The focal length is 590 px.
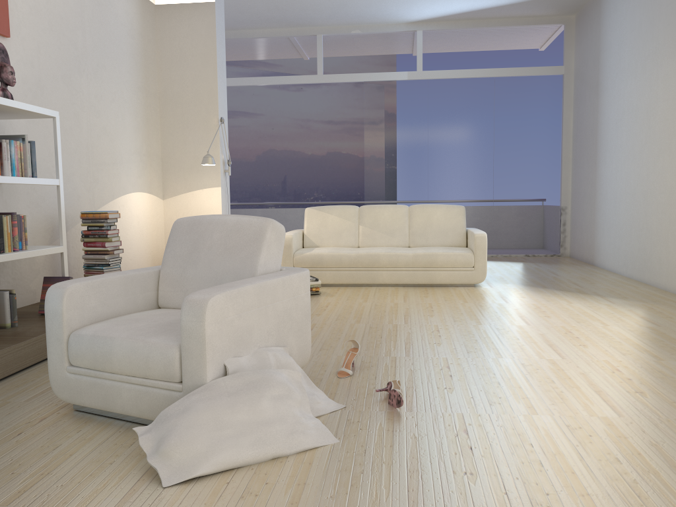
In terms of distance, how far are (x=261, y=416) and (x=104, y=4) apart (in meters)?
4.92

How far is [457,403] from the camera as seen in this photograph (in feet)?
8.75

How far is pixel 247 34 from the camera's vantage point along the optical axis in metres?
9.19

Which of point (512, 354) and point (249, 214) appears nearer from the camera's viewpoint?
point (512, 354)

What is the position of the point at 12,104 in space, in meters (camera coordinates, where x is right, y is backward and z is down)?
(-1.98, -3.56, -0.90)

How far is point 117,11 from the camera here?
5.83 metres

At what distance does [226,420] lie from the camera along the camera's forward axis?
6.89 feet

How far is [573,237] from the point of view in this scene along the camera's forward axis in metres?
8.76

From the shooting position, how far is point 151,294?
9.98ft

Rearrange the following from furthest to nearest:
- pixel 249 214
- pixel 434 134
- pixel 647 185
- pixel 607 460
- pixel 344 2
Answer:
pixel 249 214, pixel 434 134, pixel 344 2, pixel 647 185, pixel 607 460

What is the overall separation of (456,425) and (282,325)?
89cm

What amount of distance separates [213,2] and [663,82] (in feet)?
15.9

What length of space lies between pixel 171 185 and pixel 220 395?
16.9ft

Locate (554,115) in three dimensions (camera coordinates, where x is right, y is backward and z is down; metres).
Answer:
(3.27, -8.84, -2.09)

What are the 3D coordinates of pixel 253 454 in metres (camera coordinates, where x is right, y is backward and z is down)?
(-0.30, -2.07, 0.71)

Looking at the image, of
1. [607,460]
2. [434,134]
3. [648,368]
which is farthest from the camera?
[434,134]

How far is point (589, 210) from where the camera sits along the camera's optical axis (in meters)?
7.99

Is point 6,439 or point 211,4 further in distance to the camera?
point 211,4

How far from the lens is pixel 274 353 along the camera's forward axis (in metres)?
2.58

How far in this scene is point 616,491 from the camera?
1.85m

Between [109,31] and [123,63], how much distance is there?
0.36 m

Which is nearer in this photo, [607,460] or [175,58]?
[607,460]

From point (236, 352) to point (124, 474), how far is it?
0.61 m
